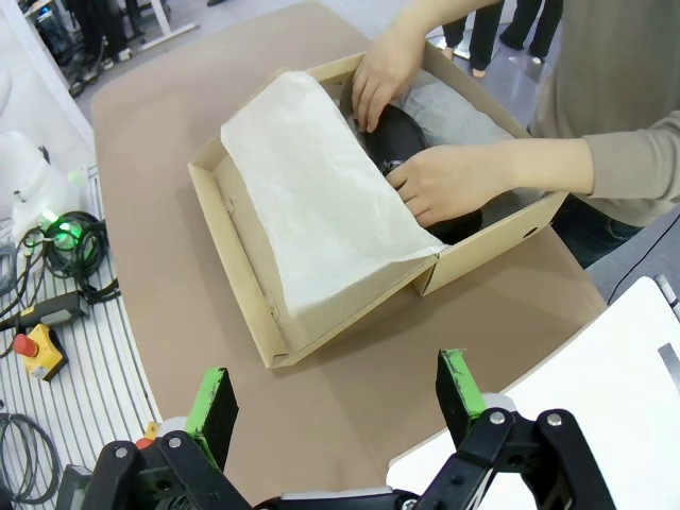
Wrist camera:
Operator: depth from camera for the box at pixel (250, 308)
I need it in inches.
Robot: Its depth is about 17.5 inches.
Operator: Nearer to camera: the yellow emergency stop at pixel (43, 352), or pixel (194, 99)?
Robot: The yellow emergency stop at pixel (43, 352) is closer to the camera.
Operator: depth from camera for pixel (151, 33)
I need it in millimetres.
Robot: It's about 2399 millimetres away.
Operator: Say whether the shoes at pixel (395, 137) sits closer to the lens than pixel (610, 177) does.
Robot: no
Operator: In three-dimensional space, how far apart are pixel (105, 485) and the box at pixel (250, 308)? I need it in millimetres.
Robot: Around 375 millimetres, point to point.
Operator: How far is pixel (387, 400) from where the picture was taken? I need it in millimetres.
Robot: 423 millimetres or so.
